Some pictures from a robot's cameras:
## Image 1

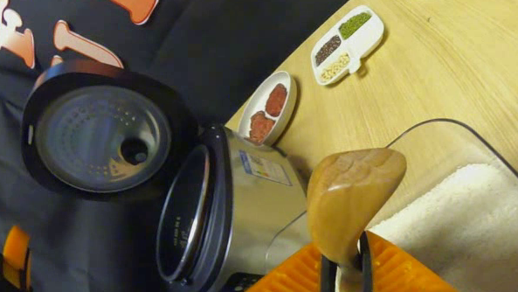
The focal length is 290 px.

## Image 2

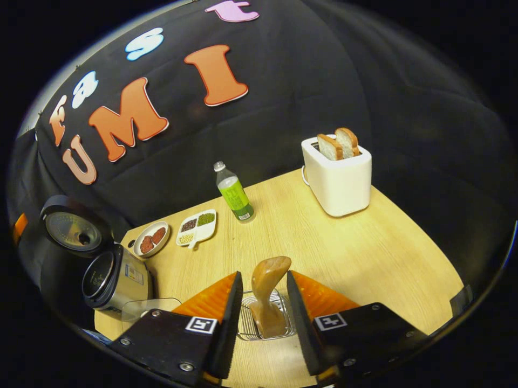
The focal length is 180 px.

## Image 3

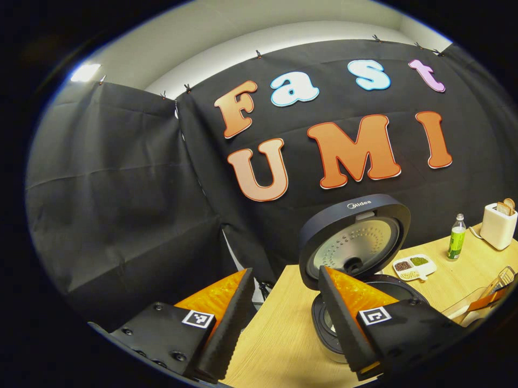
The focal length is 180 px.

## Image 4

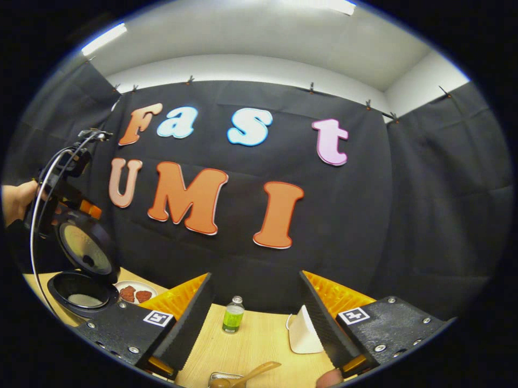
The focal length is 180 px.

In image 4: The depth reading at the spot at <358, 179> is 728 millimetres.
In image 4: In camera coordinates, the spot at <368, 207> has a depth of 701 millimetres.
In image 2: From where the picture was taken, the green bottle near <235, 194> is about 435 millimetres away.
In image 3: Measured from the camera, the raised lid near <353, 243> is 276 millimetres away.
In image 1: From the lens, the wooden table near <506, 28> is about 183 millimetres away.
